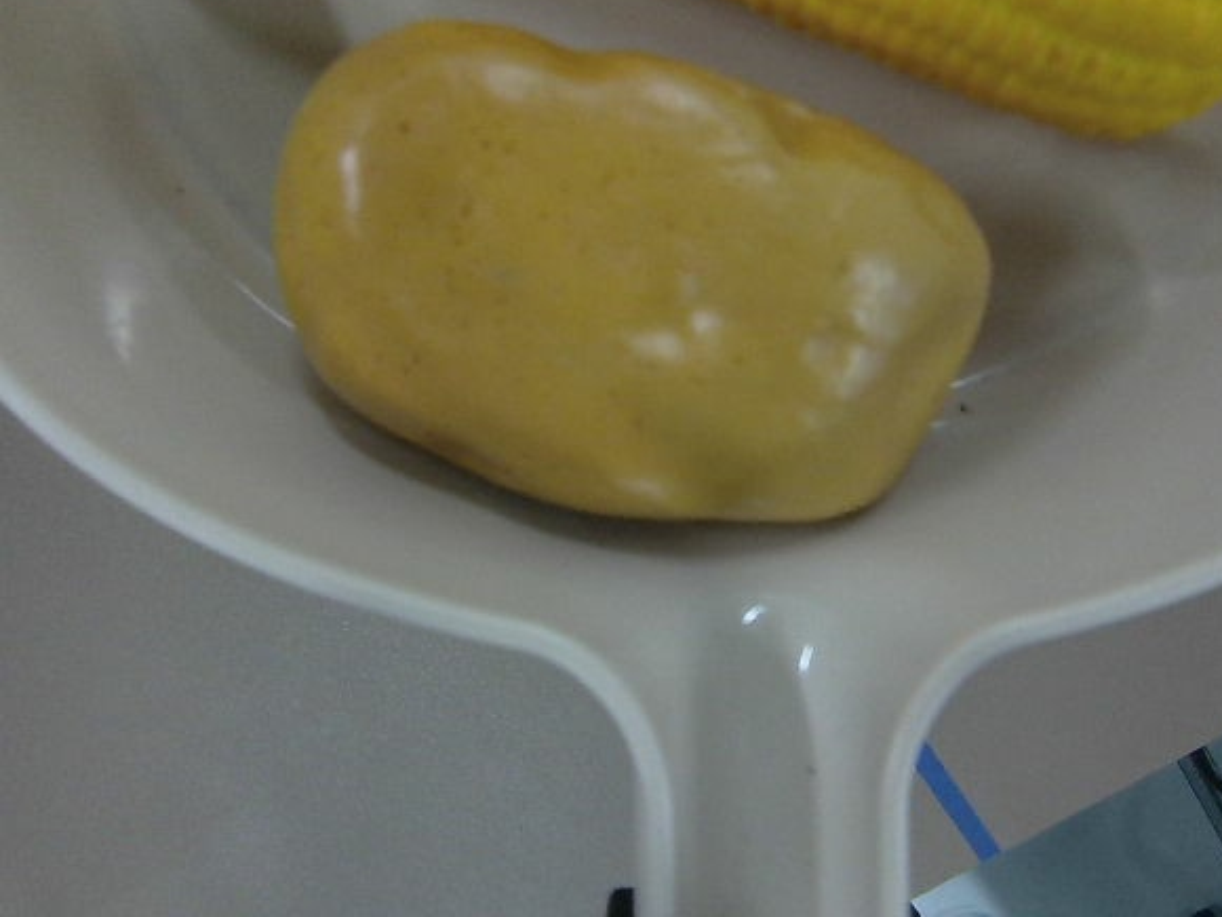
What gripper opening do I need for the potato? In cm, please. Around 6.6cm across.
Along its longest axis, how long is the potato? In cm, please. Around 10.5cm long.
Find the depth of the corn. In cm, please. The corn sits about 14.9cm away.
